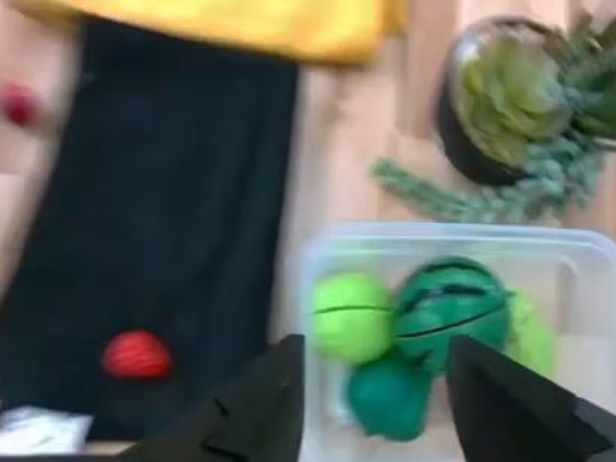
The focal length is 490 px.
If you cut the photo vertically between the small white tag seen at (x=38, y=431) and the red berry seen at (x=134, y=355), would the red berry be on the left-hand piece?
=> no
Suppose the toy melon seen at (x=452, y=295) gets carried past the red berry to its far side. Would it go right or left across the image?
=> left
Would the black cloth seen at (x=148, y=256) overhang the gripper more than the red berry does?
=> yes
Which is nearer the left edge of the frame, the toy melon or the small white tag seen at (x=38, y=431)?
=> the small white tag
If one were laid flat on top of the other, which could end up completely hidden from above, the black cloth seen at (x=148, y=256) or the red berry?
=> the red berry
Which of the red berry or the small white tag seen at (x=38, y=431) survives longer if the picture is cropped downward from its top?
=> the small white tag
